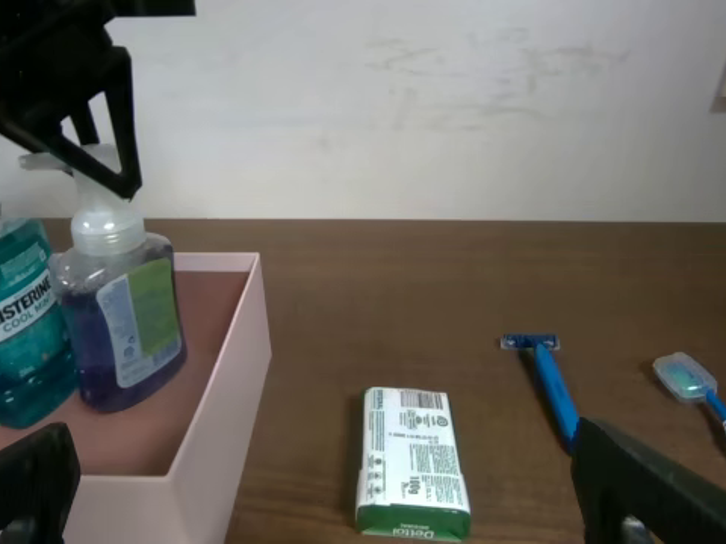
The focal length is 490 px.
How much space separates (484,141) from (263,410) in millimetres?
405

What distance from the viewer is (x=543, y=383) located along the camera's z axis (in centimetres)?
35.8

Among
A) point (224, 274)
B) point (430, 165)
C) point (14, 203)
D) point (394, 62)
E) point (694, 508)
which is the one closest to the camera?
point (694, 508)

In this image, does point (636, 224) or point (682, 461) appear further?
point (636, 224)

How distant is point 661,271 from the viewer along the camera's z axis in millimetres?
517

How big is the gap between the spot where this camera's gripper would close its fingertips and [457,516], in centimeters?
18.4

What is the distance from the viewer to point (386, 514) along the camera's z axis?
0.25m

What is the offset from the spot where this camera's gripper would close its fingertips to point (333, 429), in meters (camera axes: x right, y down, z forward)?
(-0.010, 0.070, 0.229)

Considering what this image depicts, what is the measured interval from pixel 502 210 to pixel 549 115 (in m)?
0.12

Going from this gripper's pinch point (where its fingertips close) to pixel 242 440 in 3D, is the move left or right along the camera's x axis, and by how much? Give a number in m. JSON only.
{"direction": "left", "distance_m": 0.063}

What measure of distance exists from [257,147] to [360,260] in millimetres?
197

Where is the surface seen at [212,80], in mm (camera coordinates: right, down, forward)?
(-175, -223, 553)

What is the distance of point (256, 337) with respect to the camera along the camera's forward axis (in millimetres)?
328

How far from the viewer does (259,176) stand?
60.9 centimetres

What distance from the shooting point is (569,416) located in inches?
12.84

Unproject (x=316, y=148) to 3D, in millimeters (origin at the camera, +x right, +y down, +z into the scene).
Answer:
(-57, -149, 590)

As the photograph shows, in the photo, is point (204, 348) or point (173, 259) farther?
point (204, 348)

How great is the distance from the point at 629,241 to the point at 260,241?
41.7 centimetres

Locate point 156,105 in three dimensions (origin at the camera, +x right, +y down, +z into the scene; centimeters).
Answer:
(-25.0, -20.2, 56.8)

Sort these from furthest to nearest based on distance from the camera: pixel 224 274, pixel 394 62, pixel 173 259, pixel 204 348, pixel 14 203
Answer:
pixel 14 203 → pixel 394 62 → pixel 204 348 → pixel 224 274 → pixel 173 259

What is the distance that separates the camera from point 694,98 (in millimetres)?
553

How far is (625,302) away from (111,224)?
430 millimetres

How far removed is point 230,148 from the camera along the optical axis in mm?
592

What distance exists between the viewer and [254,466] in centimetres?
29.5

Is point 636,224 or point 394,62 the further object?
point 636,224

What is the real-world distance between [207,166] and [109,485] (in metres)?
0.49

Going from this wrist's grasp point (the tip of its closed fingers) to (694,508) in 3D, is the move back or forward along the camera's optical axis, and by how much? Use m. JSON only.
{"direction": "back", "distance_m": 0.025}
